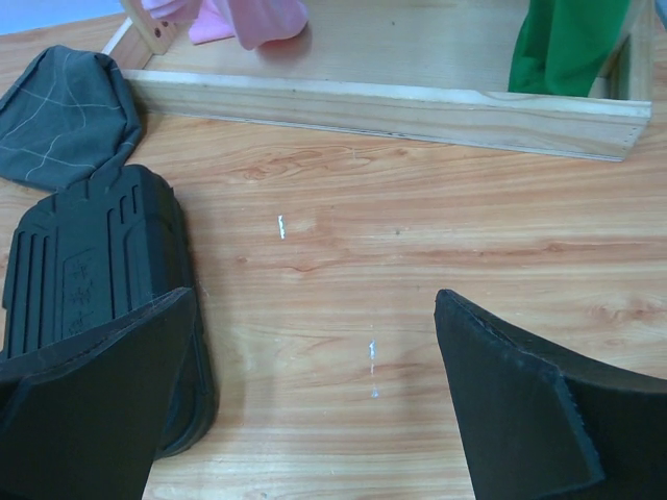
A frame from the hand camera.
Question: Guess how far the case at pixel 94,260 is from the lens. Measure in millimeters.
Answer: The camera is 320 millimeters from the case at pixel 94,260.

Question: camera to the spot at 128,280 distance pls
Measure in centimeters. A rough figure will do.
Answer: It's 31 centimeters away.

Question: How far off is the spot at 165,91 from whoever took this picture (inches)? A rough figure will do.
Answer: Roughly 18 inches from the viewpoint.

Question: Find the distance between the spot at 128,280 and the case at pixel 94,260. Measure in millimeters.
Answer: approx 41 millimeters

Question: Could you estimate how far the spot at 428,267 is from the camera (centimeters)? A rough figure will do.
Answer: Around 33 centimeters.

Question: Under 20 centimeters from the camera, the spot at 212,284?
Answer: Nope.

